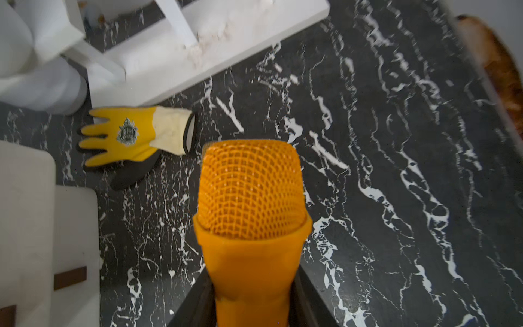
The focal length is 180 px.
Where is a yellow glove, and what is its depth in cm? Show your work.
Position in the image: (140, 131)
Edges: (134, 108), (140, 161)
Apparent span = sqrt((140 - 134)**2 + (161 - 108)**2) = 53 px
Actual span ~ 9.0 cm
Distance from the camera = focal length * actual span / apparent span = 180 * 9.0 / 53 = 30.6 cm
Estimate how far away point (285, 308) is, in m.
0.078
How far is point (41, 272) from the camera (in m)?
0.162
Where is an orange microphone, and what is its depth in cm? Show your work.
Position in the image: (253, 221)
Edges: (195, 233), (309, 233)
Apparent span = 309 - 195 = 114 px
Actual span ~ 4.6 cm
Distance from the camera = focal length * actual span / apparent span = 180 * 4.6 / 114 = 7.3 cm
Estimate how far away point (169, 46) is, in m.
0.356
